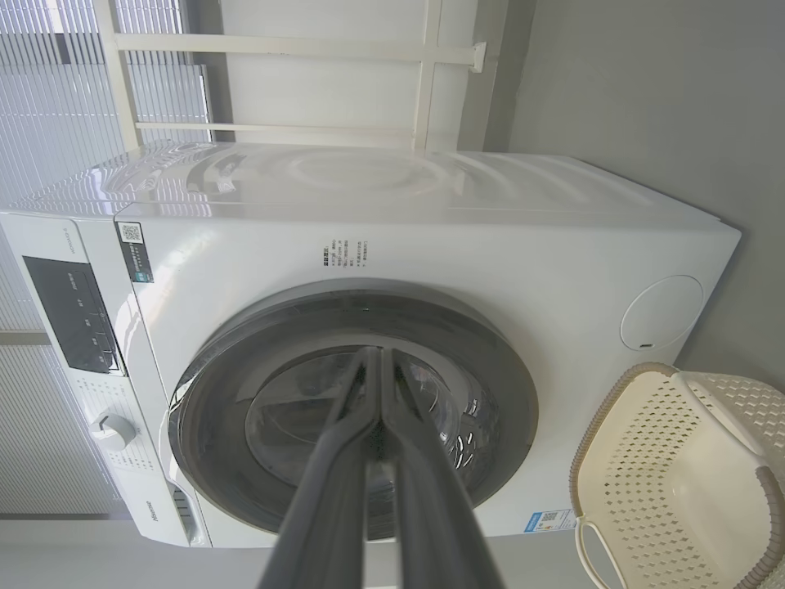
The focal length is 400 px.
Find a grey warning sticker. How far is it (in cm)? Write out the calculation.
Pixel: (346, 252)
Edge pixels: (322, 253), (368, 253)
Apparent span = 368 - 322 = 46 px
Actual span ≈ 4.6 cm
Depth = focal length × actual span / apparent span = 400 × 4.6 / 46 = 40.0 cm
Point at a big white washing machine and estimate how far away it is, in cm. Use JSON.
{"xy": [226, 263], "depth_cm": 40.4}
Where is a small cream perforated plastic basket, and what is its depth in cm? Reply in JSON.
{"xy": [724, 497], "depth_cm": 46.0}
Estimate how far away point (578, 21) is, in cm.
73.8
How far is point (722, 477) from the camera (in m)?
0.46
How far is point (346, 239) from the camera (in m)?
0.40
